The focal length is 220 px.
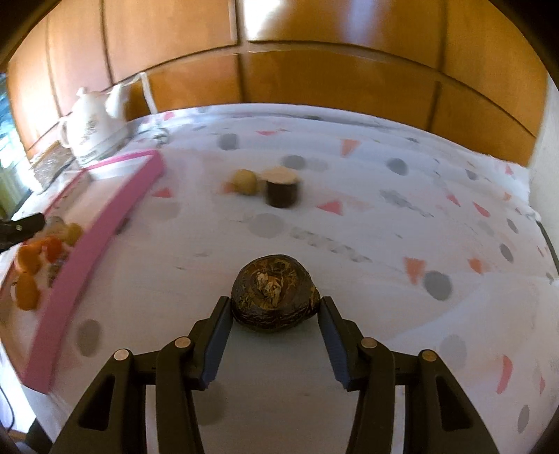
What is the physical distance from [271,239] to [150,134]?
406mm

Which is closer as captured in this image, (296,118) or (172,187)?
(172,187)

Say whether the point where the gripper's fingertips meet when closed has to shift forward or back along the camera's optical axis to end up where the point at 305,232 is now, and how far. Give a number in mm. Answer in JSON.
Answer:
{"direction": "forward", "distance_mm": 45}

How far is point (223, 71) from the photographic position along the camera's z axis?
316 millimetres

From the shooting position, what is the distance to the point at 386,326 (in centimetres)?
11.8

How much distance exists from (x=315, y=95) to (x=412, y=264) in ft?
1.149

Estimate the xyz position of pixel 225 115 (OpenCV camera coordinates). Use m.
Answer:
(-0.097, -0.252, 0.359)

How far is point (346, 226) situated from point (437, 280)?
0.094 metres

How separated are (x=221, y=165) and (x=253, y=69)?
250 millimetres

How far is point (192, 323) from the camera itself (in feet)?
0.399

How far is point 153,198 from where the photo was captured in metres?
0.206

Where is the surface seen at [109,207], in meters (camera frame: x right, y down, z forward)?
(-0.156, -0.034, 0.157)

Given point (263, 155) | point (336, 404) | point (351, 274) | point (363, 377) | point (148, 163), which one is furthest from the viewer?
point (263, 155)

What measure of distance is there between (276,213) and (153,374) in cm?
15.7

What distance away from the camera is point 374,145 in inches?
9.26

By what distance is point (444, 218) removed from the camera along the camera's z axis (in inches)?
7.25

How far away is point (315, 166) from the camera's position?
241 mm

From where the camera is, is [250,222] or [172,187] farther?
[172,187]

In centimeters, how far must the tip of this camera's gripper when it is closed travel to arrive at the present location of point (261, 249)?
4.7

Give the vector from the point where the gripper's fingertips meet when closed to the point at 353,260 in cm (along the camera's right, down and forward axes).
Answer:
(5.8, -2.4, 2.5)

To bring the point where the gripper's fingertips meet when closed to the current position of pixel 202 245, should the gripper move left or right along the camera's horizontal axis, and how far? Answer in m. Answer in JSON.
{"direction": "left", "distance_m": 0.058}

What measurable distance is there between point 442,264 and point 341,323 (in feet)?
0.434

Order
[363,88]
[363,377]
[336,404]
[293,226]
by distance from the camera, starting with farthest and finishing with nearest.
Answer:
[363,88]
[293,226]
[336,404]
[363,377]

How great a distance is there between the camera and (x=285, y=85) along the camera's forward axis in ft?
1.073

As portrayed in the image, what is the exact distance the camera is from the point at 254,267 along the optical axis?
0.116 metres

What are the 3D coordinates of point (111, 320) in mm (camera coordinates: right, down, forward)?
(-119, 56, 116)
